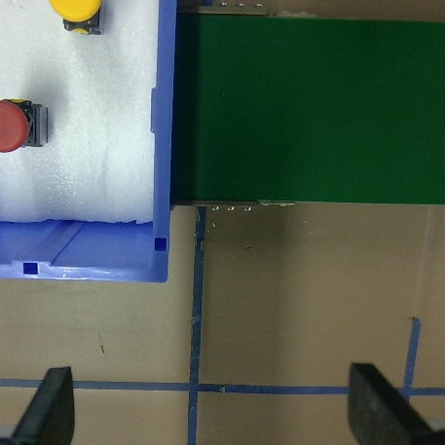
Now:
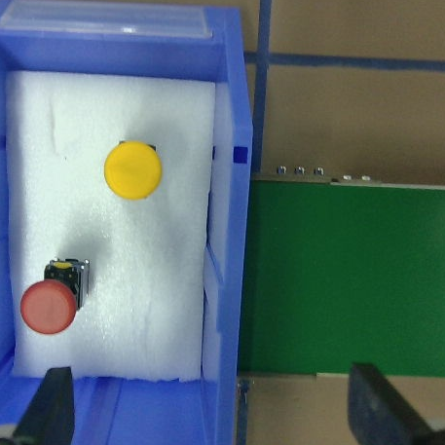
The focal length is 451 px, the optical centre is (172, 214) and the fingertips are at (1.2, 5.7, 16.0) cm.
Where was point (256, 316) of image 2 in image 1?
[199, 149]
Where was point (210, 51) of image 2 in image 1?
out of view
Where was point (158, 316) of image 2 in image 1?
[114, 161]
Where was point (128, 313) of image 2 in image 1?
[86, 158]
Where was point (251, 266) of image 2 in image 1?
[193, 94]
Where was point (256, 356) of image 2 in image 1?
[201, 187]
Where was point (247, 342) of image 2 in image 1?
[192, 172]
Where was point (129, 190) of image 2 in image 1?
[73, 9]
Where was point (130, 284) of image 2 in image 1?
[87, 131]
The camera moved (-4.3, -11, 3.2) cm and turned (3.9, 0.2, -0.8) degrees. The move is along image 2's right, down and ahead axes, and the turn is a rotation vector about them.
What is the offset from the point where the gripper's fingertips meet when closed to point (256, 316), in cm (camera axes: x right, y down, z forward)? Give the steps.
In image 1: (199, 149)
Lens distortion: small
Corrected for the turn = (199, 149) rotated by (-3.9, -0.2, 0.8) degrees = (198, 180)
Shift in y = 180 - 316 = -136 px
Pixels from centre = 180 - 214 = -34 px
Depth = (focal length * move down - pixels from centre * move ahead) / shift = (451 * (-11) - (-34) * 3.2) / (-136) = (-4961 - (-108.8)) / (-136) = -4852.2 / (-136) = 35.7 cm
Right of the camera = (x - centre x) * depth / focal length = (256 - 172) * 35.7 / 451 = 6.6 cm
Down from the camera = (y - centre y) * depth / focal length = (316 - 214) * 35.7 / 451 = 8.1 cm
From the fingertips = (right, down, depth) - fingertips = (6.6, 8.1, 35.7) - (1.2, 5.7, 16.0) = (5.4, 2.4, 19.7) cm
Between the fingers? no
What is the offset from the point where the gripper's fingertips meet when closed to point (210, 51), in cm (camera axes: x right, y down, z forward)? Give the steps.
In image 1: out of view, so can't triangulate
Estimated depth ≈ 33.6 cm
Right of the camera = (x - centre x) * depth / focal length = (210 - 172) * 33.6 / 451 = 2.8 cm
Down from the camera = (y - centre y) * depth / focal length = (51 - 214) * 33.6 / 451 = -12.1 cm
From the fingertips = (right, down, depth) - fingertips = (2.8, -12.1, 33.6) - (1.2, 5.7, 16.0) = (1.6, -17.8, 17.6) cm
Between the fingers? no
